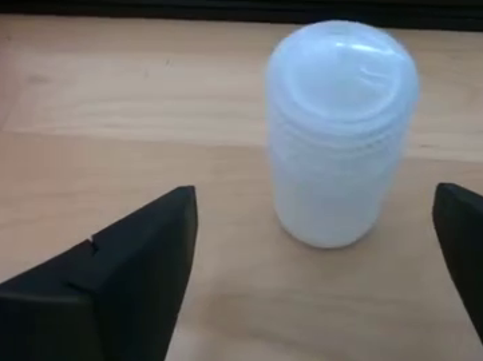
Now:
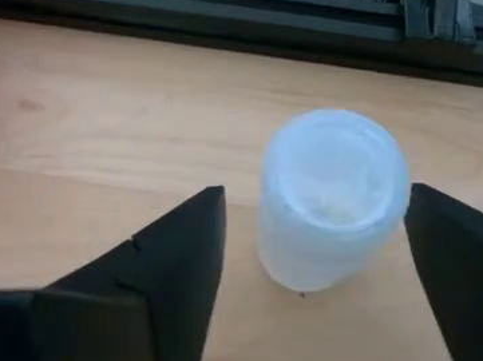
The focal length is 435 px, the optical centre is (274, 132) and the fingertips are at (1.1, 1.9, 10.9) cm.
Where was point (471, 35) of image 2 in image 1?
out of view
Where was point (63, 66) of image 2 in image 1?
[69, 46]
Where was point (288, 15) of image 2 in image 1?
out of view
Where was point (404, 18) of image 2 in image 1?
out of view
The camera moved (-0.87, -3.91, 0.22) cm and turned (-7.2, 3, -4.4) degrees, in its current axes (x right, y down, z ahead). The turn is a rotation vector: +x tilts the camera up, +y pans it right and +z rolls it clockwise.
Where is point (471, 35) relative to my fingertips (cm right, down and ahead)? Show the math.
Same point in image 1: out of view, so can't triangulate
Depth by eye ≈ 15.0 cm
Right of the camera = (x − centre x) × depth ÷ focal length = (471 − 274) × 15.0 ÷ 435 = 6.8 cm
Down from the camera = (y − centre y) × depth ÷ focal length = (35 − 132) × 15.0 ÷ 435 = -3.3 cm
Offset = (right, down, depth) − fingertips = (6.8, -3.3, 15.0) − (1.1, 1.9, 10.9) = (5.7, -5.2, 4.1) cm
Would closing now pinch that exact spot? no
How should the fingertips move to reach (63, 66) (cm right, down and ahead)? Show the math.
Same point in image 1: (69, 46)
Lens distortion: small
Without the rotation = (69, 46) rotated by (7.2, -3, 4.4) degrees = (42, -33)
Shift in y = -33 − 66 = -99 px
Pixels from centre = -33 − 132 = -165 px
Depth = (focal length × move down − pixels from centre × move ahead) ÷ shift = (435 × (-3.91) − (-165) × 0.22) ÷ (-99) = (-1700.85 − (-36.3)) ÷ (-99) = -1664.55 ÷ (-99) = 16.8 cm
Right of the camera = (x − centre x) × depth ÷ focal length = (63 − 274) × 16.8 ÷ 435 = -8.1 cm
Down from the camera = (y − centre y) × depth ÷ focal length = (66 − 132) × 16.8 ÷ 435 = -2.5 cm
Offset = (right, down, depth) − fingertips = (-8.1, -2.5, 16.8) − (1.1, 1.9, 10.9) = (-9.2, -4.4, 5.9) cm
Would closing now pinch that exact spot? no
